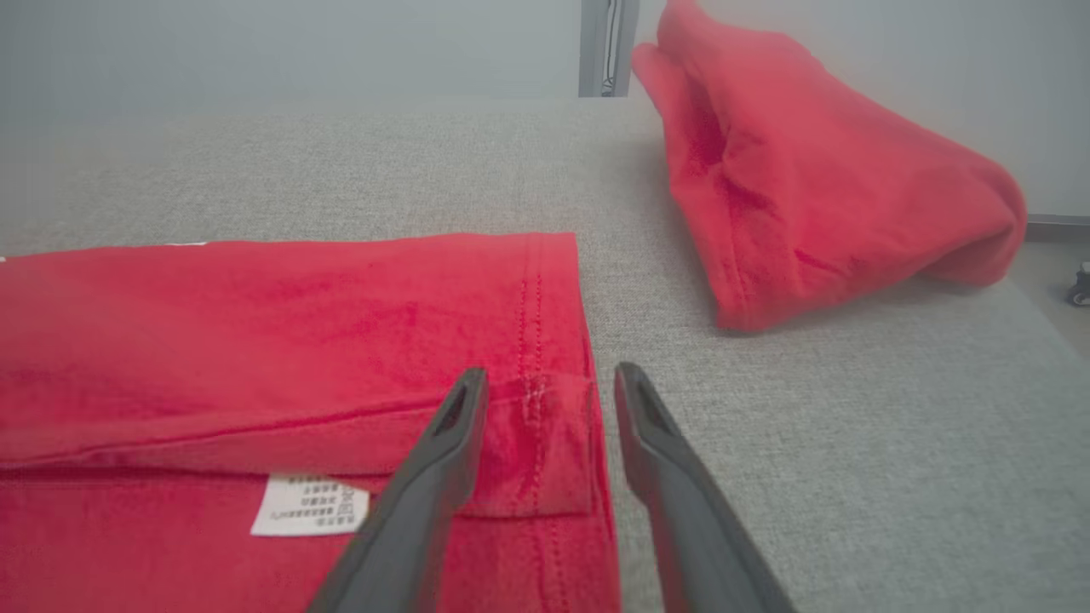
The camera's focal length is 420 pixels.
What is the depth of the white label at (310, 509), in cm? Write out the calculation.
Real size: about 1.3 cm
Edge pixels: (310, 478), (310, 535)
Size in the image = 535 - 478 = 57 px
Depth = focal length * real size / size in the image = 420 * 1.3 / 57 = 9.6 cm
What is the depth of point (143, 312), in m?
0.13
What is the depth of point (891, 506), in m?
0.12
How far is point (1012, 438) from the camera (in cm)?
12.9
